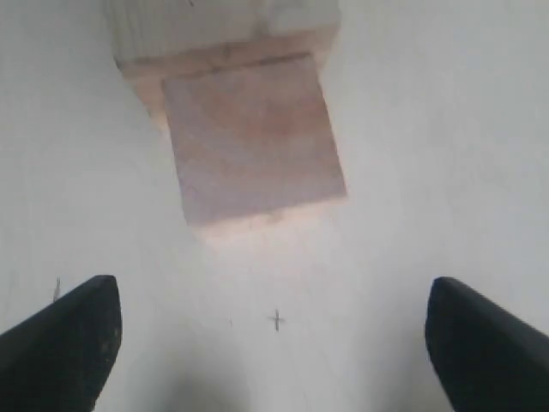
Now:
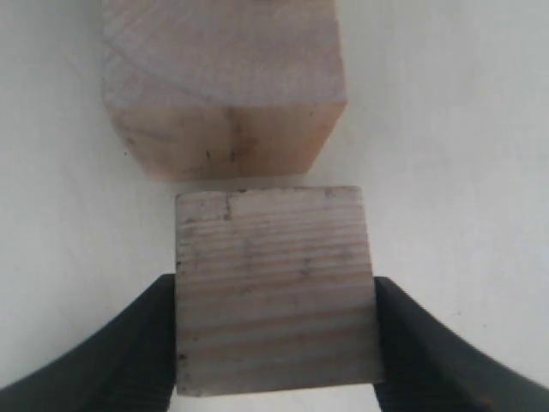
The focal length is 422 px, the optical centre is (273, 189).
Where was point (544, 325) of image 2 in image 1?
[507, 302]
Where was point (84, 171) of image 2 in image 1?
[156, 240]
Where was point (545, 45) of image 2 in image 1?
[490, 81]
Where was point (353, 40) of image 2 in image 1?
[340, 103]
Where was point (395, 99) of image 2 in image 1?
[377, 146]
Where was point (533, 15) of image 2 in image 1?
[480, 57]
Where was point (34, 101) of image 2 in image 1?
[109, 193]
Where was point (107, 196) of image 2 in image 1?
[177, 257]
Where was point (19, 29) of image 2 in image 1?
[85, 138]
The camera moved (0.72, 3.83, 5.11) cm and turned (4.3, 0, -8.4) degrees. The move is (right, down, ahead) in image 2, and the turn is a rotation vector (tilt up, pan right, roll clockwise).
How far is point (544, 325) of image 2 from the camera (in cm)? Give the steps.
Same point in image 1: (507, 302)
Lens distortion: small
With the camera's turn undone = (507, 302) rotated by (-4.3, 0, 8.4) degrees = (491, 371)
Disparity in x = 491 - 544 = -53 px
Pixels from centre = 491 - 273 = 218 px
Depth = (focal length * move right - pixels from centre * move ahead) / disparity = (422 * 0.72 - 218 * 5.11) / (-53) = (303.84 - 1113.98) / (-53) = -810.14 / (-53) = 15.3 cm
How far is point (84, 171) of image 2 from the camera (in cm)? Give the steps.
Same point in image 1: (156, 240)
Lens distortion: small
With the camera's turn undone = (156, 240) rotated by (-4.3, 0, 8.4) degrees = (146, 254)
Disparity in y = 254 - 171 = 83 px
Pixels from centre = 254 - 189 = 65 px
Depth = (focal length * move down - pixels from centre * move ahead) / disparity = (422 * 3.83 - 65 * 5.11) / 83 = (1616.26 - 332.15) / 83 = 1284.11 / 83 = 15.5 cm
